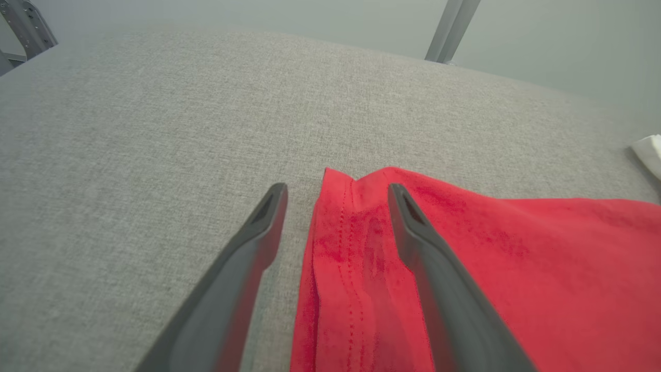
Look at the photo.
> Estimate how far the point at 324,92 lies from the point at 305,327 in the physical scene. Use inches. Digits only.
7.0
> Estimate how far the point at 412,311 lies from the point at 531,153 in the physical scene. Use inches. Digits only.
6.7
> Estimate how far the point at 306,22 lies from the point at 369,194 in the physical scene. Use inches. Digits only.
22.2
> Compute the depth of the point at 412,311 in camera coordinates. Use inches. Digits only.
4.5
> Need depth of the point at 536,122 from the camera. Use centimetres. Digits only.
22.9
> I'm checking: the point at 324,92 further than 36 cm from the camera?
No.
